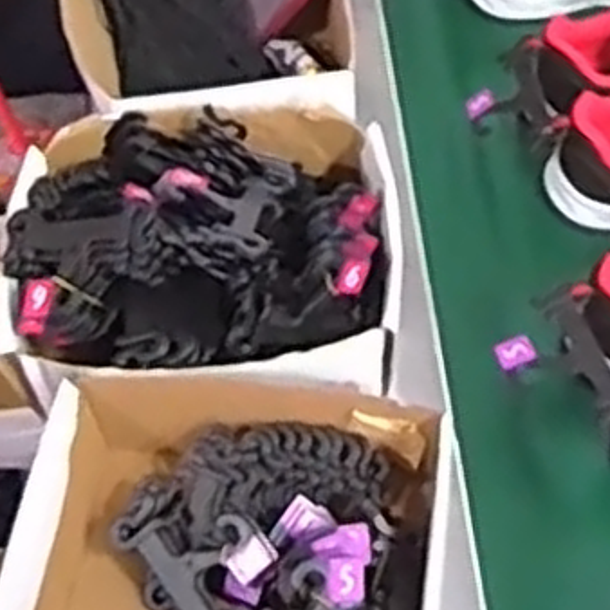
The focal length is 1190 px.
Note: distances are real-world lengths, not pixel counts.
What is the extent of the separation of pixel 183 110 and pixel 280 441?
0.250 meters

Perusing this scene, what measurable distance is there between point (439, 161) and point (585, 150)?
11.6 centimetres

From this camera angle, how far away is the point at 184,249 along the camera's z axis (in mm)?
712

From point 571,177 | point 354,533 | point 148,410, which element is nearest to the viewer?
point 354,533

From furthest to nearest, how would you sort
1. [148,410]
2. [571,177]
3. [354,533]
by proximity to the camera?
[571,177] → [148,410] → [354,533]

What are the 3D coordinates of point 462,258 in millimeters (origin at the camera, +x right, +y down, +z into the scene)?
(116, -34, 866)

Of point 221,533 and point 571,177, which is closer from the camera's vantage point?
point 221,533

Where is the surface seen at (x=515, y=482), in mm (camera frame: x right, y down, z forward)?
(136, 115, 761)

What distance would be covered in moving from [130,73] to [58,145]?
16.1 centimetres

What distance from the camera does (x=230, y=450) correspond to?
71.9cm

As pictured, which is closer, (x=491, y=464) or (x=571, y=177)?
(x=491, y=464)

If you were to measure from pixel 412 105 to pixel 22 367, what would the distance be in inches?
14.61

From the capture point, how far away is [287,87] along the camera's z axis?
833 millimetres

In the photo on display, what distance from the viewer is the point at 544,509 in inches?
29.77

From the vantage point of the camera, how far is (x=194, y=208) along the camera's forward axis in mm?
735

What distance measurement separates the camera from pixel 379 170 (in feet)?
2.595

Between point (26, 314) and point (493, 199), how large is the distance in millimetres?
356

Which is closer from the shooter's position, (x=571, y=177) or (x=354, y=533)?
(x=354, y=533)

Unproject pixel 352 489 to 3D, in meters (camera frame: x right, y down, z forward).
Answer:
(0.029, 0.110, 0.710)

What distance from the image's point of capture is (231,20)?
959mm

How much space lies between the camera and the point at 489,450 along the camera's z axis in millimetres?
773

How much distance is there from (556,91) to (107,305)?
0.359 m

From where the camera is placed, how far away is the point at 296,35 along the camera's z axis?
96.2 centimetres
